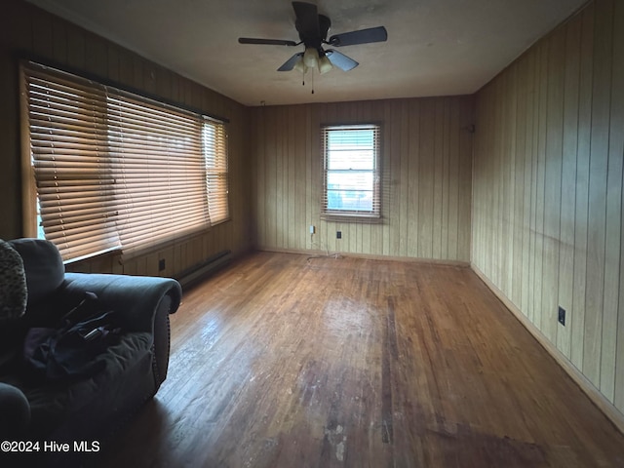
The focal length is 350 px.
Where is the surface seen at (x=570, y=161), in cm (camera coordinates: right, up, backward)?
(169, 47, -227)

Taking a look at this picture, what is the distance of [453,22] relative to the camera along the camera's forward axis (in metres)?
2.59

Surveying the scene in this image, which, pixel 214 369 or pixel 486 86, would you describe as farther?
pixel 486 86

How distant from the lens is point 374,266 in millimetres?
4938

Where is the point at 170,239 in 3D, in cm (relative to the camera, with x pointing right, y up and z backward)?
(-153, -6, -374)

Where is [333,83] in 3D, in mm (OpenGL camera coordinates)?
(268, 1842, -4246)

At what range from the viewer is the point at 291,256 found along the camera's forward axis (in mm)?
5496

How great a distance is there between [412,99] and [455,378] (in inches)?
158

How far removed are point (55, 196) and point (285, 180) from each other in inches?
139

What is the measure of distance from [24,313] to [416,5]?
9.64 ft

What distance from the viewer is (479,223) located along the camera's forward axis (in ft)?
14.9

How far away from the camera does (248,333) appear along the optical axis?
279cm

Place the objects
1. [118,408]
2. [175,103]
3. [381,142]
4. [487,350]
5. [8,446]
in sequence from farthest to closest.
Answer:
[381,142], [175,103], [487,350], [118,408], [8,446]

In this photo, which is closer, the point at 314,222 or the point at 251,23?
the point at 251,23

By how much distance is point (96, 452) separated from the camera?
1533 millimetres

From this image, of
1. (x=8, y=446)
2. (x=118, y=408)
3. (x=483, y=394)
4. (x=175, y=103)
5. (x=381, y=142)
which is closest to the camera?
(x=8, y=446)

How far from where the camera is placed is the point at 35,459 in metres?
1.22

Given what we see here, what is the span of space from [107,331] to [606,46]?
305 cm

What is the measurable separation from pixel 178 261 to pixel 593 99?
12.6ft

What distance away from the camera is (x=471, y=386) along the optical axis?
2.09 m

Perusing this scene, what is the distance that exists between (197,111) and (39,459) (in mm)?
3716

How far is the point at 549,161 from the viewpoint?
2.57 m

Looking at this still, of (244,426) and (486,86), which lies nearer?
(244,426)
